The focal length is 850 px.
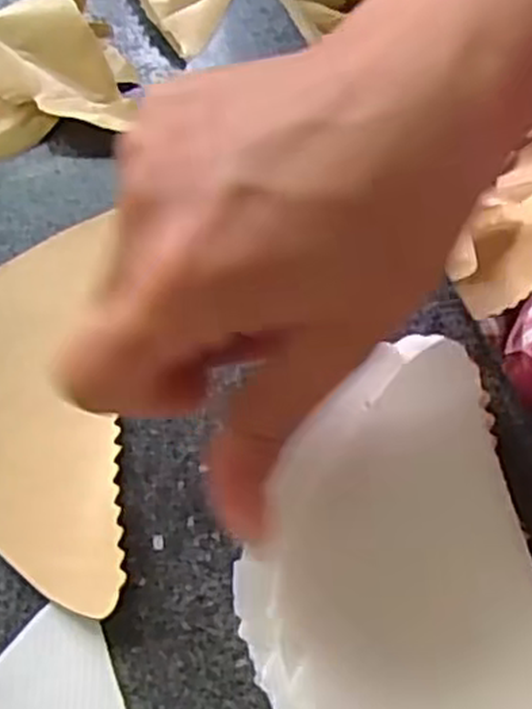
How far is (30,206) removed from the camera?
0.321m

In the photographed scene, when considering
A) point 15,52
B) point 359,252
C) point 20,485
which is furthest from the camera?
point 15,52

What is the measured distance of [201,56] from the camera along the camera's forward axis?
14.16 inches

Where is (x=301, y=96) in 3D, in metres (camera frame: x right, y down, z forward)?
(0.008, -0.062, 0.208)

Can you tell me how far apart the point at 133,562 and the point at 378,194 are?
0.448 ft

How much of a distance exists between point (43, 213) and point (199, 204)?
0.485ft

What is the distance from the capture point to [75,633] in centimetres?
24.5

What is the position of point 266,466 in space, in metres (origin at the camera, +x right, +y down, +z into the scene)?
(0.000, 0.029, 0.220)

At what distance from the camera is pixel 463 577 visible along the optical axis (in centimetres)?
24.6

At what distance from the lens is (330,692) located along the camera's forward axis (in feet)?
0.746

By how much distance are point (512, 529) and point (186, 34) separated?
24.1 cm

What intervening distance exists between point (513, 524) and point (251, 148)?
0.132 meters

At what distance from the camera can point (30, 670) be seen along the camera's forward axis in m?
0.237

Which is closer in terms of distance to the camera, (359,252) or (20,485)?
(359,252)

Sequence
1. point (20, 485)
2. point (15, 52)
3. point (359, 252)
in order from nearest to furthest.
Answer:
1. point (359, 252)
2. point (20, 485)
3. point (15, 52)

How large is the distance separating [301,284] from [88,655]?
0.130m

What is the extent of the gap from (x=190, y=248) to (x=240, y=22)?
22.1 cm

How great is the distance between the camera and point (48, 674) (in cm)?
23.8

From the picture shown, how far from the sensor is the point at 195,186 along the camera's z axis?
0.639ft

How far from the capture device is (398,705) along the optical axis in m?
0.229

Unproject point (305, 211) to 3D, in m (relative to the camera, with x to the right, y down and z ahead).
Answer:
(0.008, -0.032, 0.193)

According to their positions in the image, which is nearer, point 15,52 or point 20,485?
point 20,485
